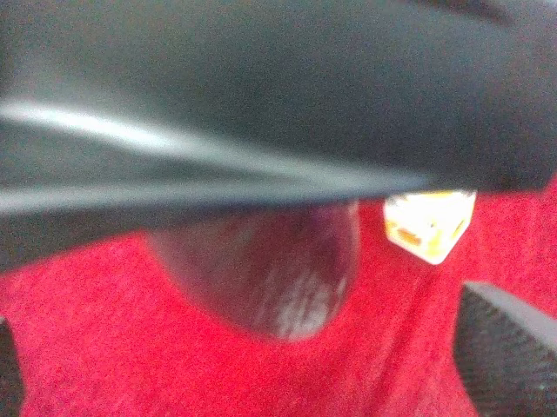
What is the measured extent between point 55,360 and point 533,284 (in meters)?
0.327

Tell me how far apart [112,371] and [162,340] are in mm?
39

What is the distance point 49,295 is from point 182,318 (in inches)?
4.35

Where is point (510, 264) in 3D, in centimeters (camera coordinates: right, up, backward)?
(14.7, -2.9, -35.0)

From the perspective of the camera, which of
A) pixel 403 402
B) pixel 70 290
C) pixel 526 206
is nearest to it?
pixel 403 402

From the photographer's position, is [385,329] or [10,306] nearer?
[385,329]

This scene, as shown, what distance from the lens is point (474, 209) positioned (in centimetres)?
37.2

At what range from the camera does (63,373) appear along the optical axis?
0.376m

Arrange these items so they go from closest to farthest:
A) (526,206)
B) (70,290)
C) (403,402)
(403,402) < (526,206) < (70,290)

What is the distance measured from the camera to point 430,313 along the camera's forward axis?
1.131 ft

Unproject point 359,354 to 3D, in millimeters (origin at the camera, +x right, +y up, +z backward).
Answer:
(48, -86, -342)

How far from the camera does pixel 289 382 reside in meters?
0.342

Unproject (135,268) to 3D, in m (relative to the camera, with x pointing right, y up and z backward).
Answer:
(-0.112, -0.037, -0.405)

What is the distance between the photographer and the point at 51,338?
39.0 cm

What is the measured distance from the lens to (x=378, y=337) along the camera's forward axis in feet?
1.129

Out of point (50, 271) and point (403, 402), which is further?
point (50, 271)

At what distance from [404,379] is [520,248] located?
4.58 inches

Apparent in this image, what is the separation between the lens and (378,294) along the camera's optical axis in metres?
0.357

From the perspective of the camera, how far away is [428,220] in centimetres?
31.5

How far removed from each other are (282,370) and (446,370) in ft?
0.333

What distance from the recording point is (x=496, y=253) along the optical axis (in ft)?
1.165

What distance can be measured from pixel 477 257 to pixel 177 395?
217 millimetres

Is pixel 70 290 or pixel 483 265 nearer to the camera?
pixel 483 265
